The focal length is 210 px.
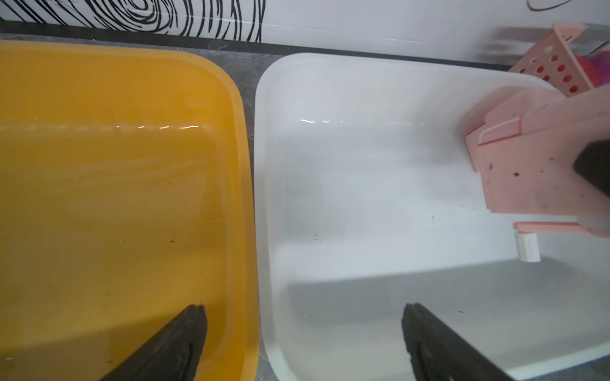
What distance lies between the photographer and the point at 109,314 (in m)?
0.17

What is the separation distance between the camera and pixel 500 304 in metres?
0.23

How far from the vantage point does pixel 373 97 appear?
235 mm

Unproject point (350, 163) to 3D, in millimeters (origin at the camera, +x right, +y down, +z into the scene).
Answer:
(55, -30, 243)

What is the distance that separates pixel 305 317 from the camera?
19.1 centimetres

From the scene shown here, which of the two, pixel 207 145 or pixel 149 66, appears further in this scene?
pixel 207 145

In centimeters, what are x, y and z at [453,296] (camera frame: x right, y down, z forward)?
(15.7, 10.1, 22.1)

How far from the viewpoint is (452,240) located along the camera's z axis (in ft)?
0.79

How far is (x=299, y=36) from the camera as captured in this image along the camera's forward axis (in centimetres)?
30.9

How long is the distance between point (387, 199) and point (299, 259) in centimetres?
11.8

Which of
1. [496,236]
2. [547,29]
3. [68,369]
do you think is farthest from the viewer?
[547,29]

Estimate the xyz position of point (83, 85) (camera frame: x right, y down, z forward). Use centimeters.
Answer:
(-17.6, -8.0, 17.1)

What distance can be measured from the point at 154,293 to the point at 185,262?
0.03 m

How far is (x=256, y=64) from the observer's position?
10.60 inches

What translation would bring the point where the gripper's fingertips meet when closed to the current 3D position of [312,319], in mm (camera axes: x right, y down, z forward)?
(9, 57, 96)

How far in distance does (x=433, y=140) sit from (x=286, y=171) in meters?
0.20

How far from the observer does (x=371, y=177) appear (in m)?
0.24

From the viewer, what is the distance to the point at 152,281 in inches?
6.98

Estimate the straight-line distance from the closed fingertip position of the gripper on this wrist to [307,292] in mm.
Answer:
108

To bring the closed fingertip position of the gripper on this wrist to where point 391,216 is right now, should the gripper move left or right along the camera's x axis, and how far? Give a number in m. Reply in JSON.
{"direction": "right", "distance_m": 0.098}

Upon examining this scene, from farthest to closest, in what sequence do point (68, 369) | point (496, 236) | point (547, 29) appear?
point (547, 29)
point (496, 236)
point (68, 369)

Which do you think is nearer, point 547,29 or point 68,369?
point 68,369

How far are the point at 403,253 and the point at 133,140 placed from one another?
292 millimetres

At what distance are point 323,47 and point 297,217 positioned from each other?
0.851 ft

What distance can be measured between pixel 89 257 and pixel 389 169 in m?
0.30

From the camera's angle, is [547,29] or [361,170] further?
[547,29]

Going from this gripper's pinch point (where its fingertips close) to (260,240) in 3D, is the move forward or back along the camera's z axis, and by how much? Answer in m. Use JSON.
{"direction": "forward", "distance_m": 0.040}
